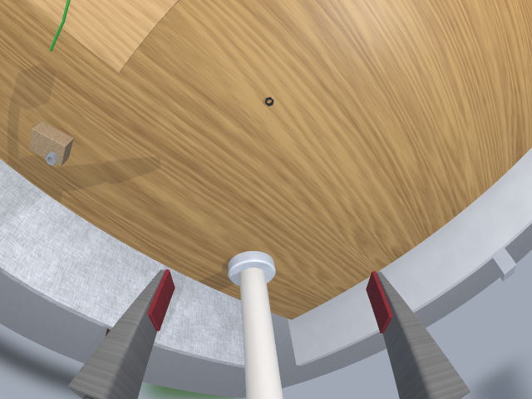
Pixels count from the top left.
How far forward is the nut seen at (50,160), measured from the fingertips along where the gripper points (meters)? No need to be exact.

0.17 m

How far forward is the box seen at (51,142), measured from the fingertips along where the gripper points (meters)? No need to be exact.

0.17 m

How far forward is the nut seen at (269,104), measured from the fingertips along where the gripper points (meters)? No need to be exact.

0.23 m

